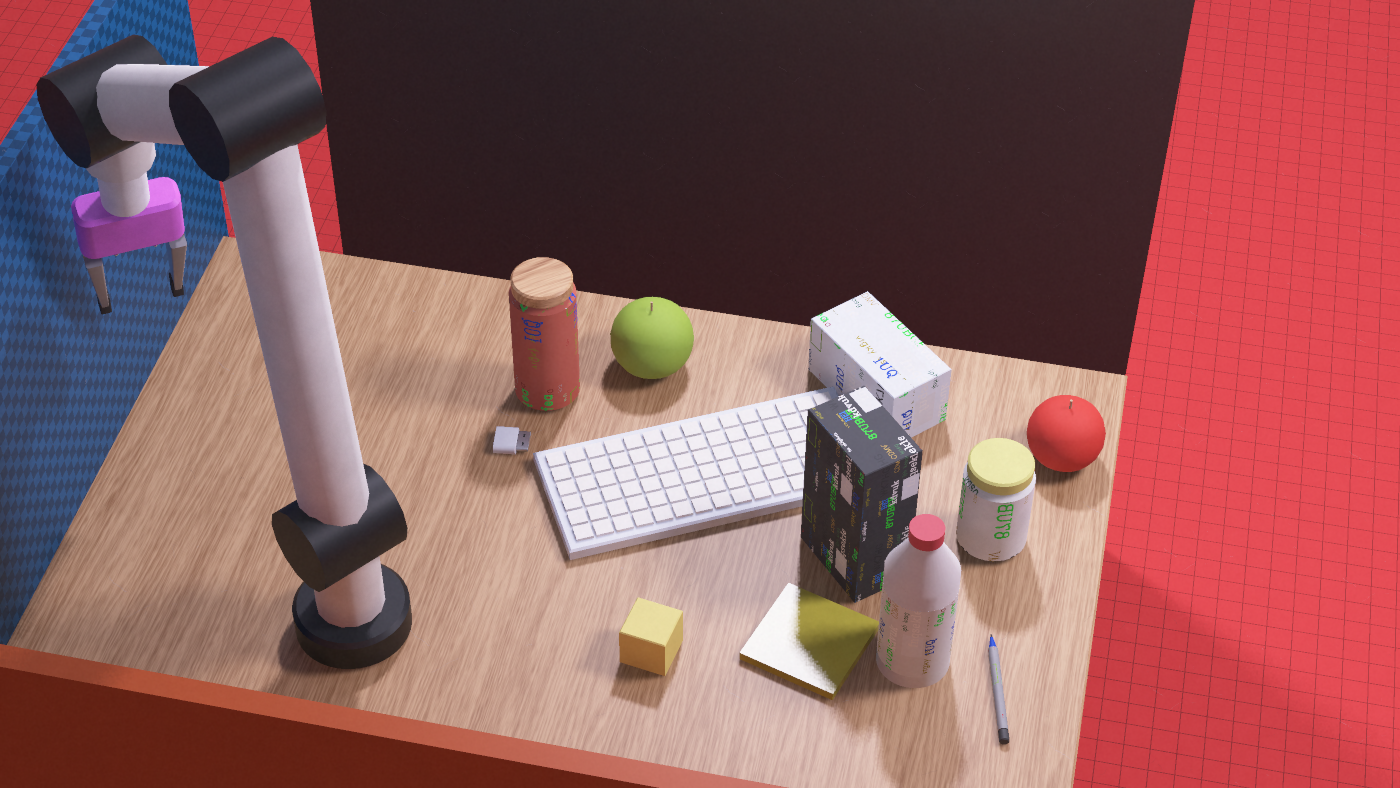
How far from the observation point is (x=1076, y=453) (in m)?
2.269

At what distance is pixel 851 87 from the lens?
105.25 inches

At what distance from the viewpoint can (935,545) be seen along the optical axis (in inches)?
79.70

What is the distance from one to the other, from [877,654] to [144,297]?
78.7 centimetres

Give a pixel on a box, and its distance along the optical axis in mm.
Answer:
(857, 489), 2100 mm

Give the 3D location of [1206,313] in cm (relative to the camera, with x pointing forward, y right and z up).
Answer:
(342.6, 70.9, 11.3)

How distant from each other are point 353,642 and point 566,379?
0.360 metres

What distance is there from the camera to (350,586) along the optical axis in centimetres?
209.1

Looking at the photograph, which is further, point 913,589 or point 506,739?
point 913,589

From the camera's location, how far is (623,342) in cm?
235.1

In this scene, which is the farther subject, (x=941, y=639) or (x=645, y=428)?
(x=645, y=428)

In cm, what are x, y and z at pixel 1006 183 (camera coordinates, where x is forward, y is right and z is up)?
(272.1, 34.1, 23.4)

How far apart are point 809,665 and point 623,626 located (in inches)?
6.55

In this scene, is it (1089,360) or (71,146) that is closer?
(71,146)

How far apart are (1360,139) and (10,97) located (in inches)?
80.87

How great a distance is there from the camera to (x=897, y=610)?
6.781 feet

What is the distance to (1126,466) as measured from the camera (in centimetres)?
322.0

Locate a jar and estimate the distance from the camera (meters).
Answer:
(996,499), 2.169 meters

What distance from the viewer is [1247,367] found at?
3.351 meters
